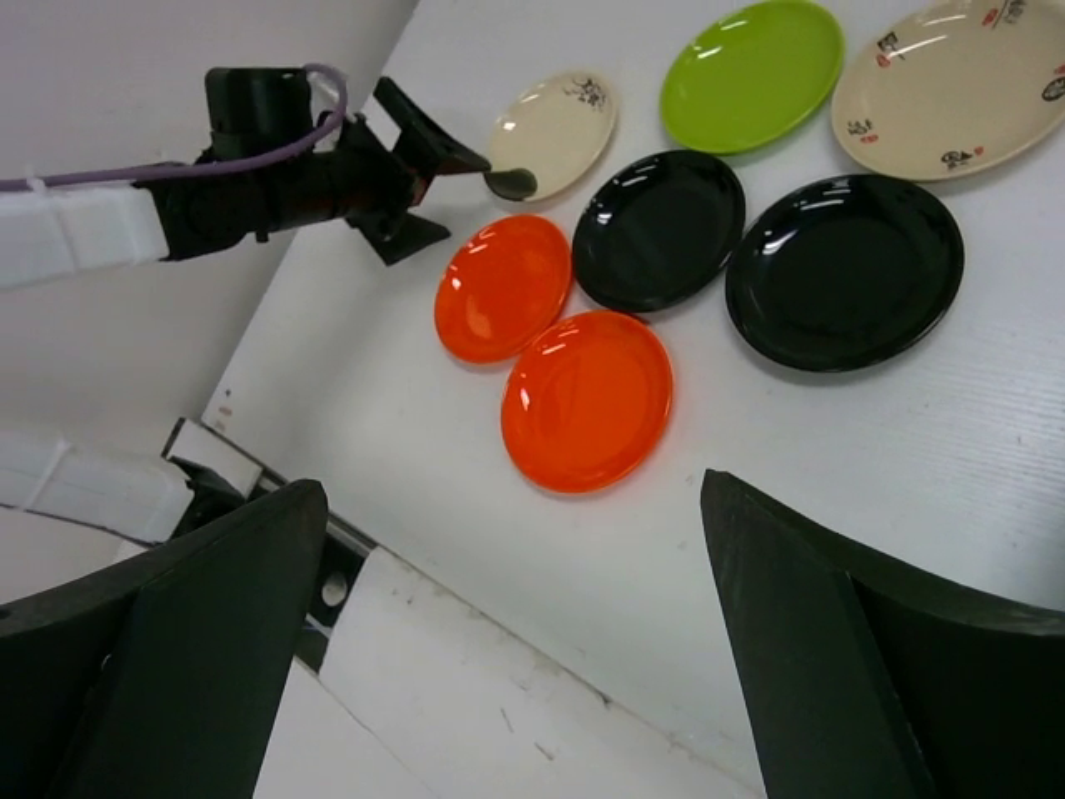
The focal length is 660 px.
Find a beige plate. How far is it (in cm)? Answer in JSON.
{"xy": [959, 87], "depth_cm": 45.5}
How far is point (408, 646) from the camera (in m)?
0.54
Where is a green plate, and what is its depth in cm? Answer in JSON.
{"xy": [756, 74], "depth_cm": 54.3}
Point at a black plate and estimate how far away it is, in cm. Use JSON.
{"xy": [844, 273], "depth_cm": 45.1}
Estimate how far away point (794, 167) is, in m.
0.51
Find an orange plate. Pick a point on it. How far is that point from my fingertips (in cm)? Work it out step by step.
Where the fingertips would meet: at (512, 489), depth: about 14.9 cm
Orange plate: at (589, 392), depth: about 52.8 cm
Ahead = object depth - fingertip depth = 52.8 - 14.9 = 37.9 cm
Right of the fingertips: about 4.9 cm
Down from the fingertips: about -2.9 cm
Total distance = sqrt(ahead^2 + right^2 + down^2) = sqrt(37.9^2 + 4.9^2 + (-2.9)^2) = 38.3 cm
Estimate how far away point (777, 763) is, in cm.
10.5
